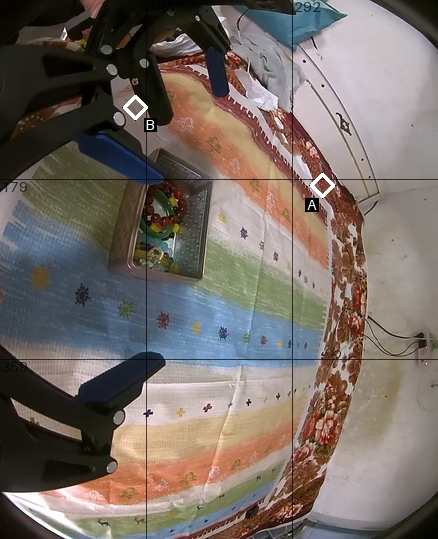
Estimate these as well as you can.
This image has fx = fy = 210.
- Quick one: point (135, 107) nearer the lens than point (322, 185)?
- yes
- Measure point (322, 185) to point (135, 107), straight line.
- roughly 81.2cm
